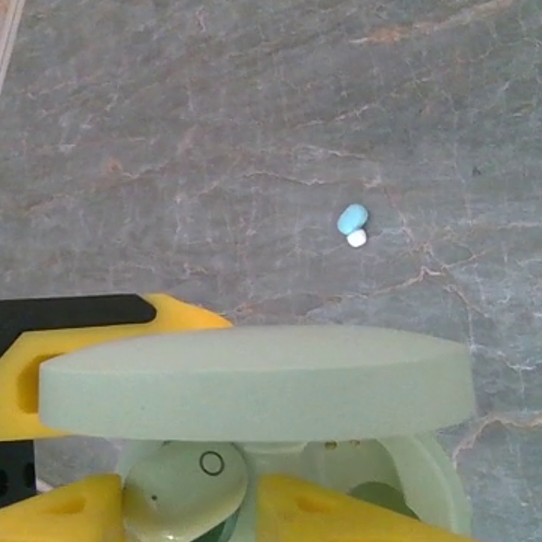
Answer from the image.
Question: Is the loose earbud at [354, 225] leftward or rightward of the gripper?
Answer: right

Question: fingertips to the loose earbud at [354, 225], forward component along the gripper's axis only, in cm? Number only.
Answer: 28.6

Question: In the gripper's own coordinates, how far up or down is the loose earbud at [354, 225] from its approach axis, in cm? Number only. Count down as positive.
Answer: 6.1

